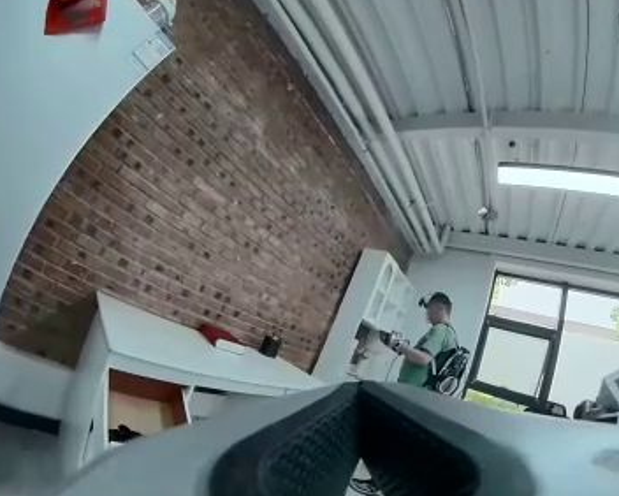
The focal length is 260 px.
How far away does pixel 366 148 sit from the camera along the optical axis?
216.9cm

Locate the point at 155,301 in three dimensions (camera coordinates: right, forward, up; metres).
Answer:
(-0.803, 1.303, -0.271)

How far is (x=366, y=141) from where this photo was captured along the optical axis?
2.178 metres

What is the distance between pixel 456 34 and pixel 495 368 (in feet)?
11.268

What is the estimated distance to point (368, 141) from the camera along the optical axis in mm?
2169

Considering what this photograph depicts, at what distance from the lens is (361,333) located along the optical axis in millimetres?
2484

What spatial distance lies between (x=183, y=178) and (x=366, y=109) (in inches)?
61.92

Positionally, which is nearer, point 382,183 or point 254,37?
point 254,37

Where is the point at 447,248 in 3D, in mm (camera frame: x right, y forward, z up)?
(1879, 3321, -5)

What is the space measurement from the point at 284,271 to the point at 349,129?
1243mm

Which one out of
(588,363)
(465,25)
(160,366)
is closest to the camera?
(160,366)

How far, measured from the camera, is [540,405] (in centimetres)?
191.5

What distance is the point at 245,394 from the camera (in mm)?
1435

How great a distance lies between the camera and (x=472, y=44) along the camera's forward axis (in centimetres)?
112.4

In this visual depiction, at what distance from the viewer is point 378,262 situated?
2362mm

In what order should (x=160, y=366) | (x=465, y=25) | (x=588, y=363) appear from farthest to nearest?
1. (x=588, y=363)
2. (x=465, y=25)
3. (x=160, y=366)

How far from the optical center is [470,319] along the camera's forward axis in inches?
109.00

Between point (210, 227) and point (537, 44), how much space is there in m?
2.266

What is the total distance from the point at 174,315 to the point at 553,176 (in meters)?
2.538

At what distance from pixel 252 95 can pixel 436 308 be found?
200.1cm

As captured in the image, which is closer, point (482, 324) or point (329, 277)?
point (329, 277)

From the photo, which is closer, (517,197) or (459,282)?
(517,197)

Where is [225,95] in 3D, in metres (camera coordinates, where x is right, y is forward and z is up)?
(-0.494, 1.404, 0.862)
